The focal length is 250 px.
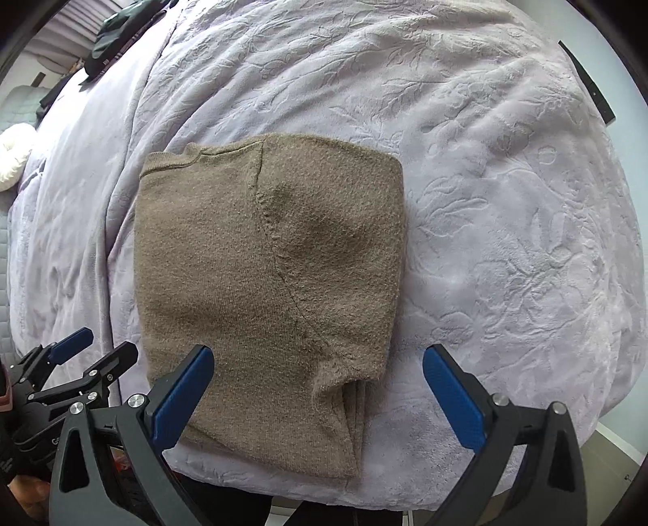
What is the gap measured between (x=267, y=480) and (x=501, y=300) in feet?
0.839

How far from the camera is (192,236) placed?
18.6 centimetres

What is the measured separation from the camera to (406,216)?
0.180 meters

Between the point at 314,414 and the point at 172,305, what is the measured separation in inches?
5.61

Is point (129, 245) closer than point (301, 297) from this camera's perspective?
No

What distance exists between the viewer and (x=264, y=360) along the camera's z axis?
0.553ft

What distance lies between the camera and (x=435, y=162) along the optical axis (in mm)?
175

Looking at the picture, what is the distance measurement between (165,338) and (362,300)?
0.170 m

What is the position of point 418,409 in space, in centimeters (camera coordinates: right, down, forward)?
(7.7, 10.3, 16.3)

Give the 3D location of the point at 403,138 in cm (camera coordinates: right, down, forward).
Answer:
(7.3, -11.7, 18.3)

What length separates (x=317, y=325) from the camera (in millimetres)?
159

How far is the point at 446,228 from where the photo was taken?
0.172 m

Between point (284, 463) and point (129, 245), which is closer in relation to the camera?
point (284, 463)

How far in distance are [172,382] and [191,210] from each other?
16.1 centimetres

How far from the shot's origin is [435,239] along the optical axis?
17.3cm

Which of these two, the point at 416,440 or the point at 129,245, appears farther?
the point at 129,245

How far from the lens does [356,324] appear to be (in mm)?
152

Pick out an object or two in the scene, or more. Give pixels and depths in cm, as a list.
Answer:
- bedspread [506, 242]: 15.4 cm
- sweater [267, 283]: 16.7 cm
